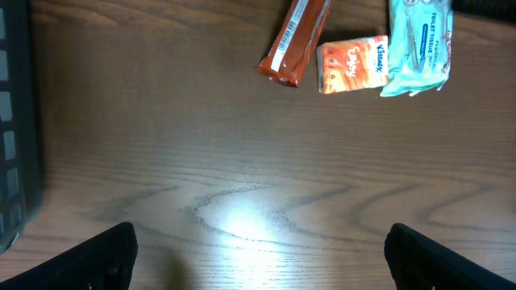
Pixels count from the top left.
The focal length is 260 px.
**the move, not forward, that aims the claw at the teal wipes pack located at (422, 17) (m)? Just the number. Count left and up as positive.**
(-0.164, 0.074)

**Measure how far the orange tissue pack located at (351, 60) is from the gripper's fingertips. (in m) Just the number.**
0.242

**Is the red-orange snack bar located at (284, 64) positioned to the left or right of the gripper in this frame?**
right

**vertical gripper-frame offset to the red-orange snack bar located at (284, 64) (m)? Just the number. Use signs: + is up.**
0.027

**How far is it, along the gripper's heading, from the fingertips to the teal wipes pack located at (422, 17) (m)? Just the number.**
0.224

